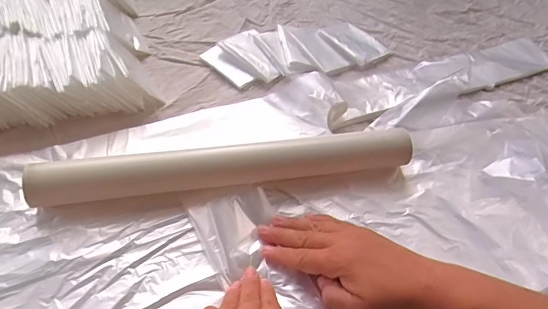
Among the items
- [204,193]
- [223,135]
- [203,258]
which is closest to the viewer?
[203,258]

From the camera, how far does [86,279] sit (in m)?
0.336

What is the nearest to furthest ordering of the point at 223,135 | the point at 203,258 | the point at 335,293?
1. the point at 335,293
2. the point at 203,258
3. the point at 223,135

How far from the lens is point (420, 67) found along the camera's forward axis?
0.532m

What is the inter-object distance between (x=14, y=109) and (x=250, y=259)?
0.934 ft

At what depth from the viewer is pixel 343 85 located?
49.7cm

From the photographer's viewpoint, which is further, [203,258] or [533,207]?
[533,207]

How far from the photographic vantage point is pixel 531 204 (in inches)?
16.34

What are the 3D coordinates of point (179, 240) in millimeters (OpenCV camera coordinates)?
(-84, 77, 364)

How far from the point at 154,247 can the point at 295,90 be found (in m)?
0.234

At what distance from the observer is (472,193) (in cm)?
41.9

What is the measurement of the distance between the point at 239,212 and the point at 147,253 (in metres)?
0.088

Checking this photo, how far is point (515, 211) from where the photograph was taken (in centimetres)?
41.1

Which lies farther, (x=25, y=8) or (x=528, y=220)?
(x=25, y=8)

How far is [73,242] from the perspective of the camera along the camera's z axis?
352 mm

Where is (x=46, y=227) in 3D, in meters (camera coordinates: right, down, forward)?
(-0.202, 0.065, 0.360)

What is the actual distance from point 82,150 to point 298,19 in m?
0.357

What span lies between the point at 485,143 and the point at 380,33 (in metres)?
0.235

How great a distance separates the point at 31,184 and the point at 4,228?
48 millimetres

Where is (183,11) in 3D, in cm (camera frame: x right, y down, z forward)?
(-13.2, -21.0, 59.6)

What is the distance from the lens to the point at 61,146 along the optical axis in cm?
41.7

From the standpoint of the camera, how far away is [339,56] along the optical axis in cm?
54.0
